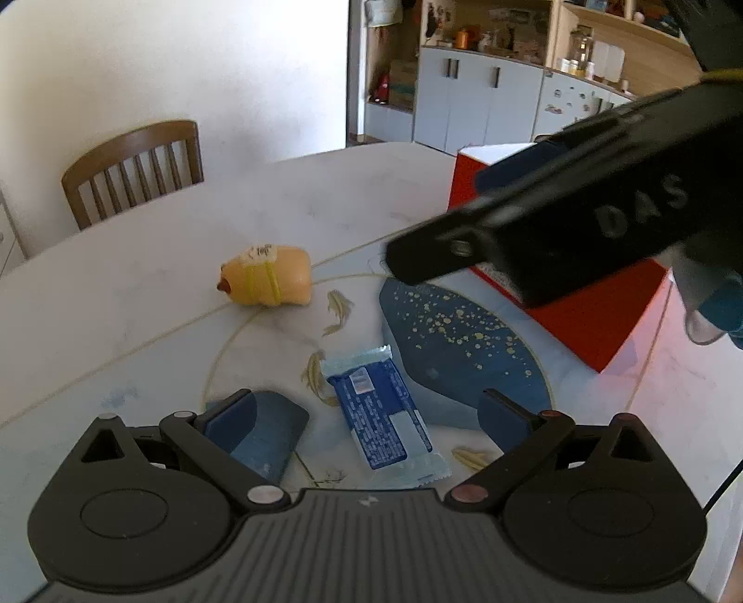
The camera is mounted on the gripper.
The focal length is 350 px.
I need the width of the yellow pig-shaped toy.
About 4.9 centimeters
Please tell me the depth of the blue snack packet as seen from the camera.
About 19.9 centimeters
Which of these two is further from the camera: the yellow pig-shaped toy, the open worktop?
The open worktop
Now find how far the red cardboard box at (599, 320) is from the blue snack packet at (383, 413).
About 17.9 centimeters
